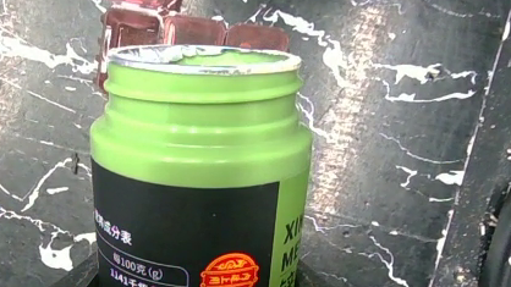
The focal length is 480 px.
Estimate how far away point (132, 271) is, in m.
0.100
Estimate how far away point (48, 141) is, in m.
0.245
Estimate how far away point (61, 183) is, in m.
0.247
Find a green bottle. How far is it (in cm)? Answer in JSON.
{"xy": [202, 147], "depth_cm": 8.7}
